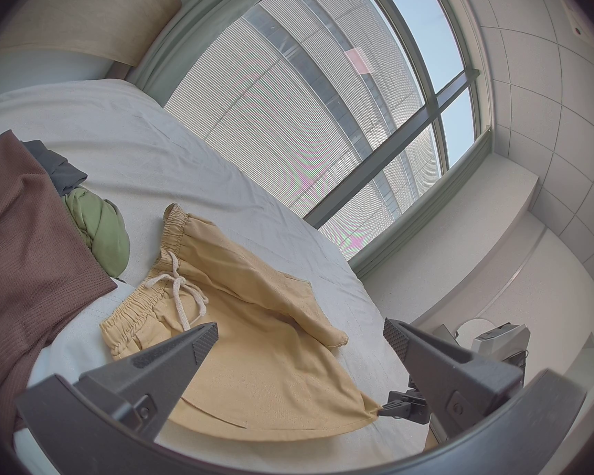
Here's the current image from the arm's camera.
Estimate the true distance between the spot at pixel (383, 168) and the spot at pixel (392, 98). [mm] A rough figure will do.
612 millimeters
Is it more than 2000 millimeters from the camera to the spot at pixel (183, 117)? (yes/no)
No
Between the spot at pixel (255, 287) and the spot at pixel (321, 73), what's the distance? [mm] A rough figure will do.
1321 millimeters
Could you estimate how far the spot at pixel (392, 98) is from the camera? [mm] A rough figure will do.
1122 millimeters
